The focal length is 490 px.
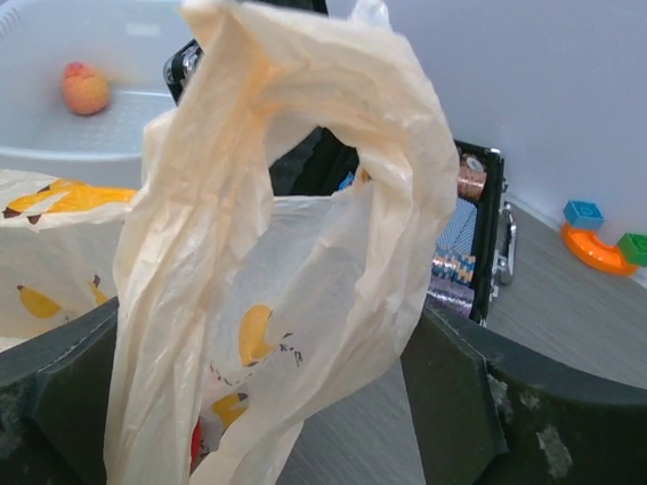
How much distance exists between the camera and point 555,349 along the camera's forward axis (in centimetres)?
50.3

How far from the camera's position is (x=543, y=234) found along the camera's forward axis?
616 mm

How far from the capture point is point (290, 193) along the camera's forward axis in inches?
21.37

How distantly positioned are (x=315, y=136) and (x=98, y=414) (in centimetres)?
53.9

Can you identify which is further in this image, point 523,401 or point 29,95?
point 29,95

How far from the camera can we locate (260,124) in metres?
0.095

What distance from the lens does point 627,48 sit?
0.511 m

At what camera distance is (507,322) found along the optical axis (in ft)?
1.699

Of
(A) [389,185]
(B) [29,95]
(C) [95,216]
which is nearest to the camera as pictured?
(A) [389,185]

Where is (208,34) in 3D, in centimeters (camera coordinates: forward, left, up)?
(8.4, 2.0, 3.6)

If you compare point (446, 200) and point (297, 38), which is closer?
point (297, 38)

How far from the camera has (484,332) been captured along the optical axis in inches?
4.11

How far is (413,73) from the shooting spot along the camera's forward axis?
9.4cm

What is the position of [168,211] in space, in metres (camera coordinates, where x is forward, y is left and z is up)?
(0.092, 0.030, 0.006)

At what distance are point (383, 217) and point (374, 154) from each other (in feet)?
0.046

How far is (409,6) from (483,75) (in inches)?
5.51

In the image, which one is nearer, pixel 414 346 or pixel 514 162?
pixel 414 346

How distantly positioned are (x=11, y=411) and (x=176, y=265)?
36 mm

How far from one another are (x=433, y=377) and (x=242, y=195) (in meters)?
0.061

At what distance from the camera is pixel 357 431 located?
1.379ft

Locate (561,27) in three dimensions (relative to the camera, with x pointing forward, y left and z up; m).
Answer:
(0.544, -0.255, 0.231)

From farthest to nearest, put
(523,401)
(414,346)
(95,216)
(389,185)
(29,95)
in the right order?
1. (29,95)
2. (95,216)
3. (414,346)
4. (389,185)
5. (523,401)

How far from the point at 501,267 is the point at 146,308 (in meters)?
0.487
